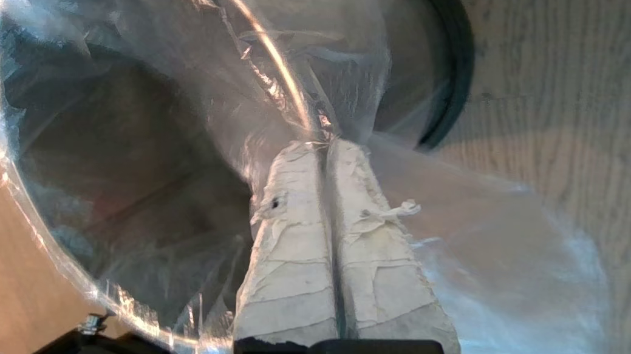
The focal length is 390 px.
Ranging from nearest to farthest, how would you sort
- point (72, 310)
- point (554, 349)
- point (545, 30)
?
point (545, 30), point (554, 349), point (72, 310)

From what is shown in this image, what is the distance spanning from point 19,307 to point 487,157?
1.22 meters

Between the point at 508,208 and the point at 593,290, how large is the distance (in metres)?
0.12

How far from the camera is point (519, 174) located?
0.40 m

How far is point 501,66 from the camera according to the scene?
373 mm

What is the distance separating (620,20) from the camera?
0.33 metres

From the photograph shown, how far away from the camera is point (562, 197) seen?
0.39m

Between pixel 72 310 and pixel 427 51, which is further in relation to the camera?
pixel 72 310

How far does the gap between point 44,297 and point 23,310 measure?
15.4cm

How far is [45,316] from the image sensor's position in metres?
0.97

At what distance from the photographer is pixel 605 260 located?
39.8cm

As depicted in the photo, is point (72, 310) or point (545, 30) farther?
point (72, 310)

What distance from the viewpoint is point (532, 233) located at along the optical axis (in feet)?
1.35

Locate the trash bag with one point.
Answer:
(142, 139)

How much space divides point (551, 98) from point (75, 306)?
1.01m

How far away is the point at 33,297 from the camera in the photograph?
96.1 cm

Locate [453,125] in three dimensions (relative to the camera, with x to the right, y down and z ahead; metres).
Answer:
(0.139, -0.052, 0.408)

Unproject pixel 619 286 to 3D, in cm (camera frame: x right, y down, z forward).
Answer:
(29.7, 10.7, 40.2)
